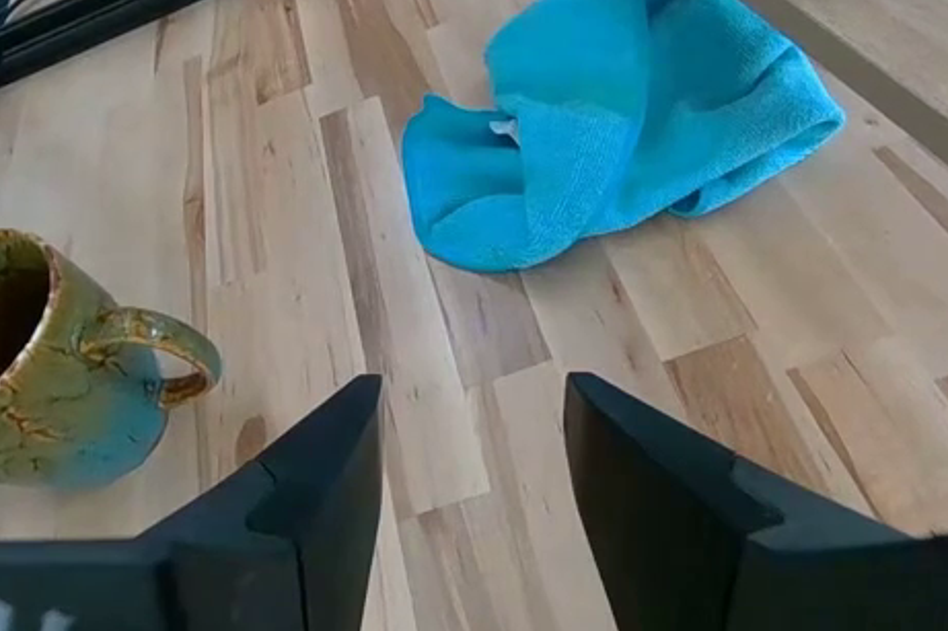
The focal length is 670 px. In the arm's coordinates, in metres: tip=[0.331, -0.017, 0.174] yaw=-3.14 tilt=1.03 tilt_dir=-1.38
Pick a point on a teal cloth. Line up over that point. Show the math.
Teal cloth: pixel (624, 112)
Spot straight below the gripper: (596, 616)
Gap right in the image: about 0.052 m
Gap up in the image: about 0.230 m
Image right, in the arm's axes = (cos(yaw), sin(yaw)) = (cos(-3.14), sin(-3.14)) = (-1.000, -0.002)
Image up, in the arm's axes = (-sin(yaw), cos(yaw)) = (0.002, -1.000)
Move = gap right * image right + gap up * image up = 0.052 * (-1.000, -0.002) + 0.230 * (0.002, -1.000) = (-0.052, -0.230) m
New position = tip + move = (0.331, -0.017) + (-0.052, -0.230) = (0.279, -0.247) m
Length of the move = sqrt((-0.052)^2 + (-0.230)^2) = 0.236 m
Lined up already (within 0.02 m)? 0.236 >= 0.02, so no
